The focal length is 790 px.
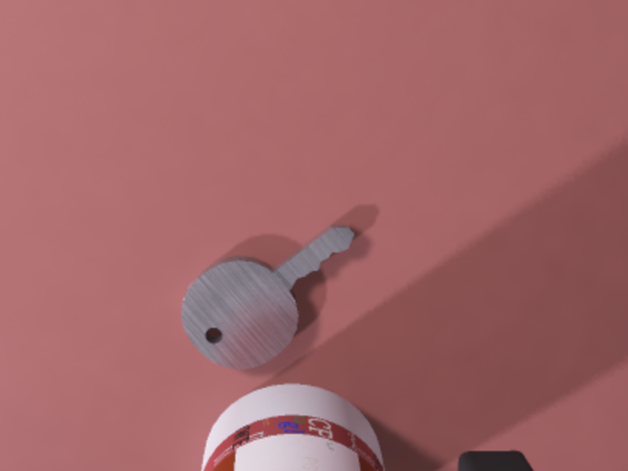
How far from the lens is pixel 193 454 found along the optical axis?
0.192 metres

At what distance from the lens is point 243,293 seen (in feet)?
0.579

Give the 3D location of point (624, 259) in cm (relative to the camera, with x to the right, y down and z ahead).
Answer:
(6.7, 0.5, 18.2)

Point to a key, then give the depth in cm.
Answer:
(253, 302), 17.7 cm

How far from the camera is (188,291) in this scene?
0.176 m

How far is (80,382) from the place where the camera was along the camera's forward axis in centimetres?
18.5

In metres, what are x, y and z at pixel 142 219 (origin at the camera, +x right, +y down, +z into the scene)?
(-0.038, -0.004, 0.175)

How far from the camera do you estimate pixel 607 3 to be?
0.167 metres

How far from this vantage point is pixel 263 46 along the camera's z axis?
0.166 meters

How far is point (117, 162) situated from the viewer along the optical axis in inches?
6.72

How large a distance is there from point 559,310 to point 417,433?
0.143ft

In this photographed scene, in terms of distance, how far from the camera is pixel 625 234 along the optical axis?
18.1 cm
